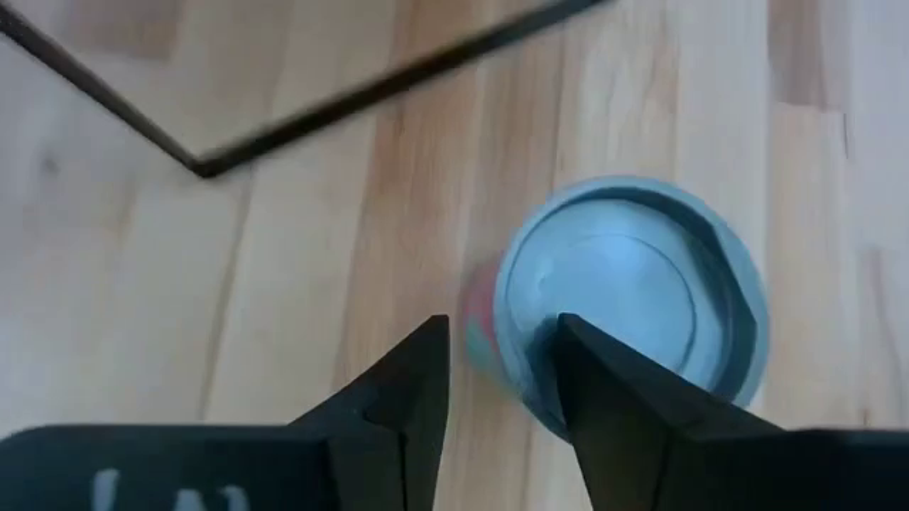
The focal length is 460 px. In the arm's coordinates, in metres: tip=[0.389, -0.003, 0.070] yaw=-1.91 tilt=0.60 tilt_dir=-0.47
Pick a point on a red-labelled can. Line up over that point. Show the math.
Red-labelled can: at (625, 305)
Going straight down, the gripper lands at: (509, 334)
Error right in the image ≈ 0.028 m
Error up in the image ≈ 0.007 m
Image right, in the arm's axes = (cos(yaw), sin(yaw)) = (cos(-1.91), sin(-1.91)) = (-0.333, -0.943)
Image up, in the arm's axes = (-sin(yaw), cos(yaw)) = (0.943, -0.333)
Move = error right × image right + error up × image up = 0.028 × (-0.333, -0.943) + 0.007 × (0.943, -0.333) = (-0.003, -0.029) m
New position = tip + move = (0.389, -0.003) + (-0.003, -0.029) = (0.386, -0.032) m
Length of the move = √((-0.003)² + (-0.029)²) = 0.029 m
Lined up before the move (within 0.02 m)? 0.029 ≥ 0.02, so no
